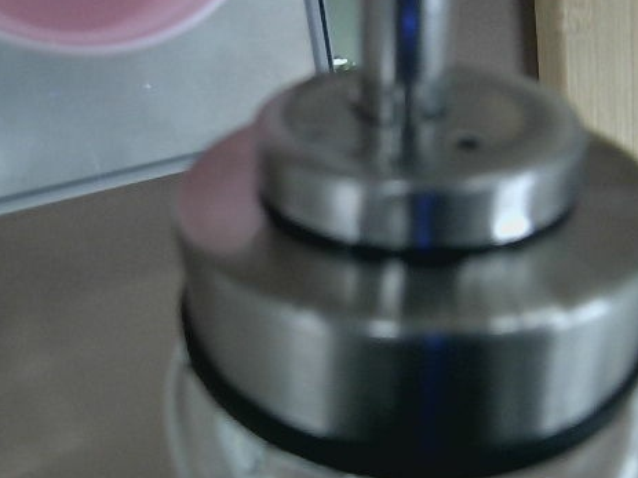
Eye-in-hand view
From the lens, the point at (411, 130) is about 9.5 inches away.
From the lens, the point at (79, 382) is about 10.1 inches away.
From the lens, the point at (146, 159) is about 8.2 inches away.
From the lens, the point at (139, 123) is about 8.0 inches away.
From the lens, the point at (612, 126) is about 12.1 inches away.
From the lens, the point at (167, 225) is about 10.0 inches away.
